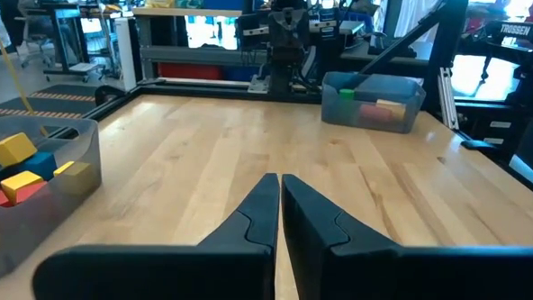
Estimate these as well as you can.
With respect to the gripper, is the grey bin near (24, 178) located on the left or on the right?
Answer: My answer: left.
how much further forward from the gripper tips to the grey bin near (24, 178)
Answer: It's 20.7 centimeters.
